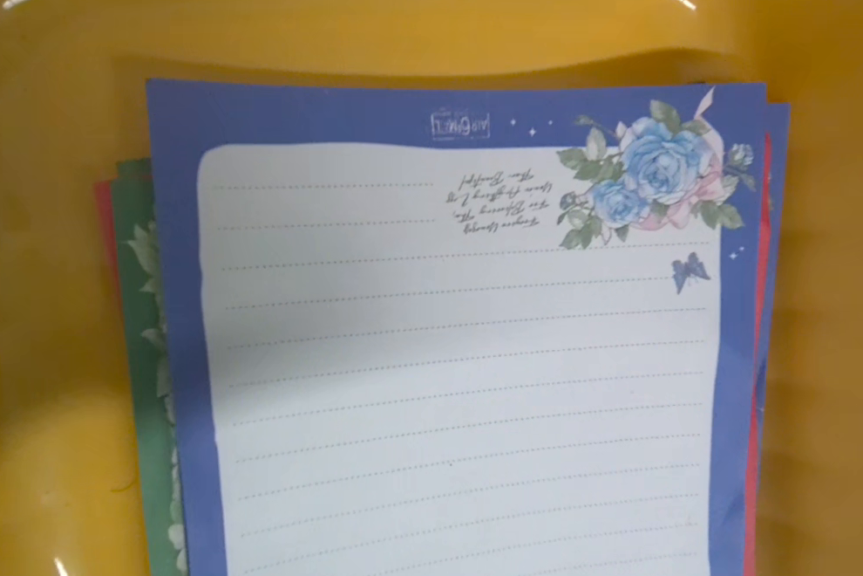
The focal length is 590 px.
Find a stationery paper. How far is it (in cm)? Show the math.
Location: (465, 327)
Edges: (179, 459), (747, 463)
Span in pixels = √((747 − 179)² + (463 − 459)²) = 568 px
Actual span ≈ 17.0 cm
Distance from the camera = focal length × actual span / span in pixels = 590 × 17.0 / 568 = 17.7 cm
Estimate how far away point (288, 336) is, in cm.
15.2
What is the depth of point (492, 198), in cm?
16.4
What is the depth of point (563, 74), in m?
0.17
